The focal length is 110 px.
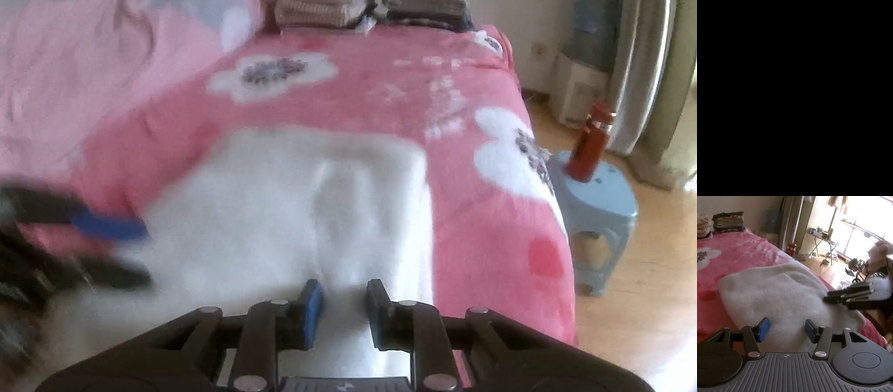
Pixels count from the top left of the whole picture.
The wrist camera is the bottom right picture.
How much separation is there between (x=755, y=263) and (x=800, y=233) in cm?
176.0

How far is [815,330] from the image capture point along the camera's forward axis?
109mm

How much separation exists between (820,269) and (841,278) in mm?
431

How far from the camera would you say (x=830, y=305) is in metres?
0.216

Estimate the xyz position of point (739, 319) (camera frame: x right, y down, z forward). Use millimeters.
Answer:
(-93, 44, 172)

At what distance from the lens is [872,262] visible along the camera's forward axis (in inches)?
47.82

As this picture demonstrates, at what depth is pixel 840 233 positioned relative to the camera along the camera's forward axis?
2456 millimetres

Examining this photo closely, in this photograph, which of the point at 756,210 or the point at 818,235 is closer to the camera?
the point at 756,210

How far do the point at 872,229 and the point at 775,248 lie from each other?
2798 millimetres

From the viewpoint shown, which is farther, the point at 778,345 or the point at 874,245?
the point at 874,245

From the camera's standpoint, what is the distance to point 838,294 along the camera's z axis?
0.222m

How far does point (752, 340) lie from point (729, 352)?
22 mm

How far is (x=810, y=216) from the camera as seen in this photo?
164.1 cm

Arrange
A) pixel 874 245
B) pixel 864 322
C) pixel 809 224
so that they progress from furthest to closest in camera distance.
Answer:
pixel 809 224 > pixel 874 245 > pixel 864 322

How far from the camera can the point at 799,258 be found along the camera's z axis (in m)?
1.876

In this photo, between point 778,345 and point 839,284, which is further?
point 839,284

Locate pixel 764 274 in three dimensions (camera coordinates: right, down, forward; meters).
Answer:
(-0.073, -0.047, 0.263)

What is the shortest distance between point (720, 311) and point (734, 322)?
0.061 meters

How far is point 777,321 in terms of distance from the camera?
0.164 m

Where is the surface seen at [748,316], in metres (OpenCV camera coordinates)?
(-0.075, 0.037, 0.172)

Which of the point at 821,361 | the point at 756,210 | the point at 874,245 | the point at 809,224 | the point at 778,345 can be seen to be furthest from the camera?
the point at 809,224

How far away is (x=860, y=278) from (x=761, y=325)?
197.3 cm

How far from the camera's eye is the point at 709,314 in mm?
187
